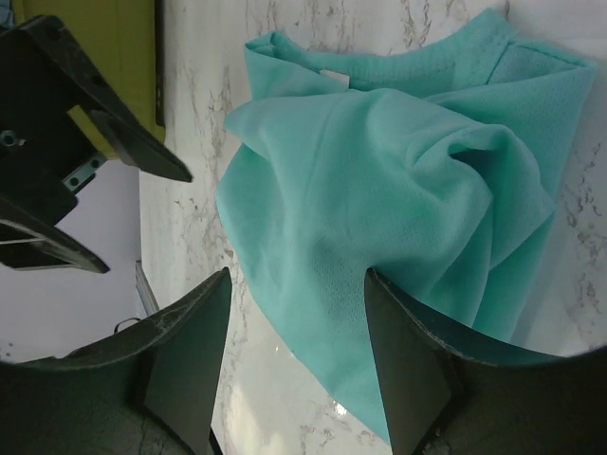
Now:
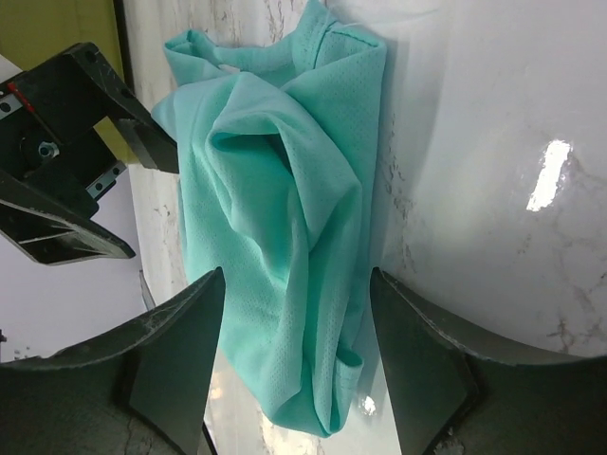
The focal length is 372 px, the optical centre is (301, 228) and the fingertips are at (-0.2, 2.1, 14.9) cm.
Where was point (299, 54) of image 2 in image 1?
[468, 66]
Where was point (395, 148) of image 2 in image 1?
[591, 179]
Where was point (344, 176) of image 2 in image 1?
[549, 201]
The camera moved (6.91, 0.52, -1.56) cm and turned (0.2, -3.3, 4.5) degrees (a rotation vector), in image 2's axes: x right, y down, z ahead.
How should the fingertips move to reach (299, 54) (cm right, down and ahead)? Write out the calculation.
Same point in image 1: (468, 66)
Lens distortion: small
With the camera's turn undone = (468, 66) rotated by (-0.2, 3.3, -4.5) degrees = (480, 49)
Parallax in x = 480 - 299 = 181 px
Pixels from centre = 480 - 301 = 179 px
Depth = (focal length × move right - pixels from centre × move ahead) / parallax = (372 × 6.91 - 179 × (-1.56)) / 181 = (2570.52 - (-279.24)) / 181 = 2849.76 / 181 = 15.7 cm
Right of the camera = (x - centre x) × depth / focal length = (299 - 301) × 15.7 / 372 = -0.1 cm
Down from the camera = (y - centre y) × depth / focal length = (54 - 228) × 15.7 / 372 = -7.3 cm
Offset = (right, down, depth) - fingertips = (-0.1, -7.3, 15.7) - (-0.2, 2.1, 14.9) = (0.1, -9.4, 0.8) cm
Between the fingers? no
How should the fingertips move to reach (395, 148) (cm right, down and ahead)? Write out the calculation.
Same point in image 1: (591, 179)
Lens distortion: small
With the camera's turn undone = (591, 179) rotated by (-0.2, 3.3, -4.5) degrees = (622, 153)
Parallax in x = 622 - 395 = 227 px
Pixels from centre = 622 - 301 = 321 px
Depth = (focal length × move right - pixels from centre × move ahead) / parallax = (372 × 6.91 - 321 × (-1.56)) / 227 = (2570.52 - (-500.76)) / 227 = 3071.28 / 227 = 13.5 cm
Right of the camera = (x - centre x) × depth / focal length = (395 - 301) × 13.5 / 372 = 3.4 cm
Down from the camera = (y - centre y) × depth / focal length = (148 - 228) × 13.5 / 372 = -2.9 cm
Offset = (right, down, depth) - fingertips = (3.4, -2.9, 13.5) - (-0.2, 2.1, 14.9) = (3.6, -5.0, -1.4) cm
Between the fingers? no
